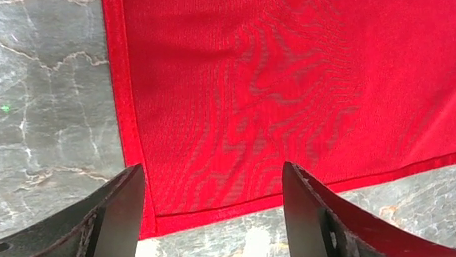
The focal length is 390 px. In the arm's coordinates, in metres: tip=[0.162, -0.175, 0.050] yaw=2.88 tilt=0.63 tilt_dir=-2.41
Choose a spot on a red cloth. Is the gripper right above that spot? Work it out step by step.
Red cloth: pixel (338, 30)
Spot straight below the gripper: (179, 136)
Gap right in the image ≈ 0.084 m
Gap up in the image ≈ 0.045 m
Image right, in the arm's axes = (cos(yaw), sin(yaw)) = (cos(2.88), sin(2.88)) = (-0.966, 0.259)
Image up, in the arm's axes = (-sin(yaw), cos(yaw)) = (-0.259, -0.966)
Move = gap right × image right + gap up × image up = 0.084 × (-0.966, 0.259) + 0.045 × (-0.259, -0.966) = (-0.093, -0.022) m
Target = tip + move = (0.162, -0.175) + (-0.093, -0.022) = (0.069, -0.197) m
Length of the move = √((-0.093)² + (-0.022)²) = 0.096 m
Lined up (within 0.02 m)? 0.096 ≥ 0.02, so no
